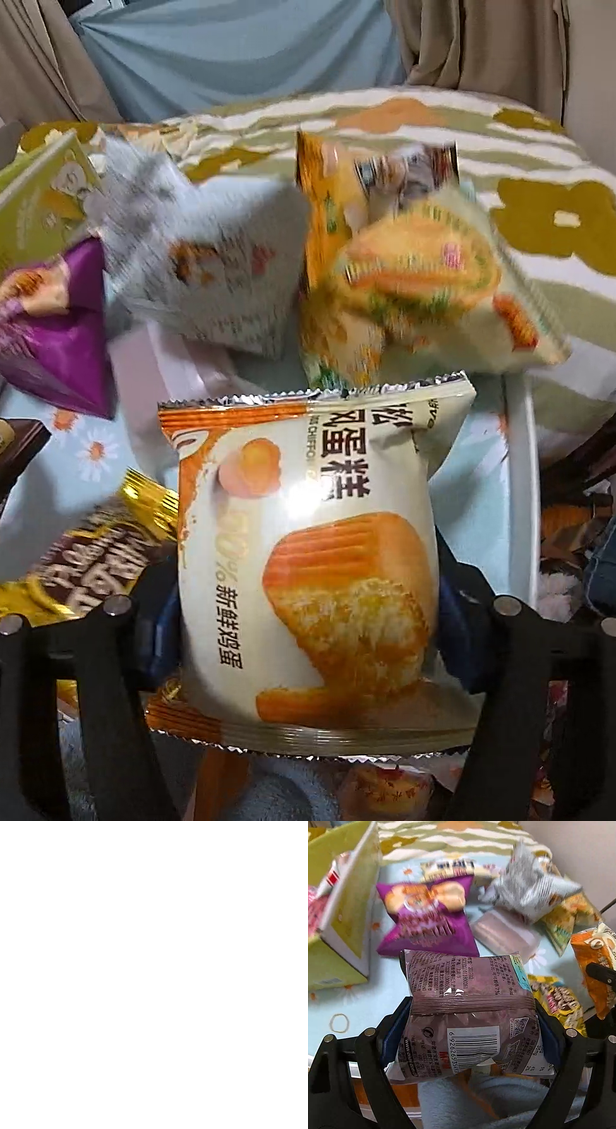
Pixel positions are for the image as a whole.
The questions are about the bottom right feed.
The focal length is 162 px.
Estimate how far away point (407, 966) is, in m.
0.105
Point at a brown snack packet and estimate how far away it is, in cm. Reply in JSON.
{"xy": [469, 1005], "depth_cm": 8.4}
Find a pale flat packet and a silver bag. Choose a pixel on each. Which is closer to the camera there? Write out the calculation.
Pale flat packet: pixel (506, 932), depth ≈ 22.3 cm
Silver bag: pixel (527, 885), depth ≈ 17.8 cm
Compare the depths: 17.8 < 22.3
Closer to the camera: silver bag
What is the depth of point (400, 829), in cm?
54.8
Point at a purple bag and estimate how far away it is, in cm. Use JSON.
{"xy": [425, 914], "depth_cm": 17.6}
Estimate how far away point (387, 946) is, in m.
0.194
